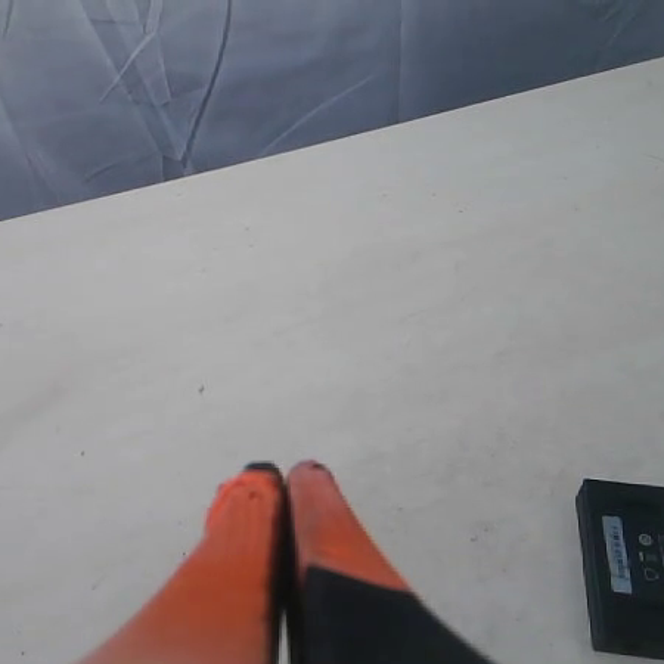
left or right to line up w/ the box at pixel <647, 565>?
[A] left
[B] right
B
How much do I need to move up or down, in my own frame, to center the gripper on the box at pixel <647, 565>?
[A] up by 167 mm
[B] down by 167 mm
B
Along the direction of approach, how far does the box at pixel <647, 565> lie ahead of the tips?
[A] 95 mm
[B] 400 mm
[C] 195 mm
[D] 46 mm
C
